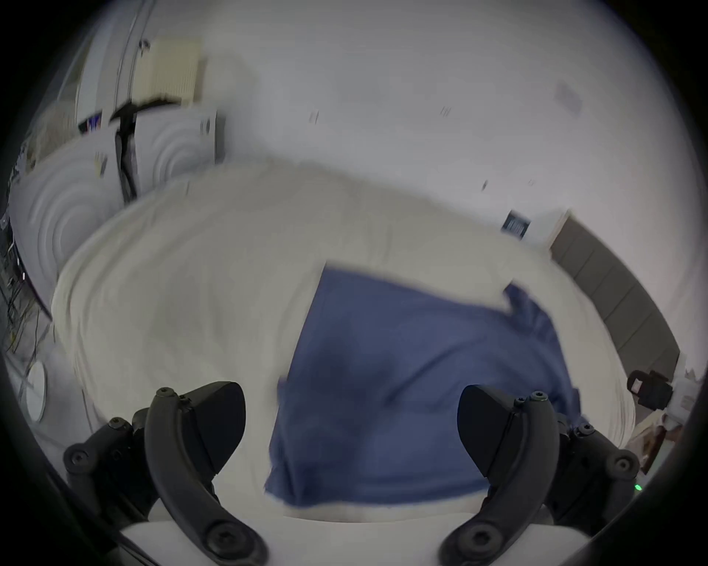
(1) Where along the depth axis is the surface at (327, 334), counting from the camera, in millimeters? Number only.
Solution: 297
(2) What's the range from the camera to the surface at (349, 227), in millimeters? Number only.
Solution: 529
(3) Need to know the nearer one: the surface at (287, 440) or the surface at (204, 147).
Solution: surface at (287, 440)
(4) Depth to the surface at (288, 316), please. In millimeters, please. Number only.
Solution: 304
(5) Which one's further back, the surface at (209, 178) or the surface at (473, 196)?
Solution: surface at (473, 196)
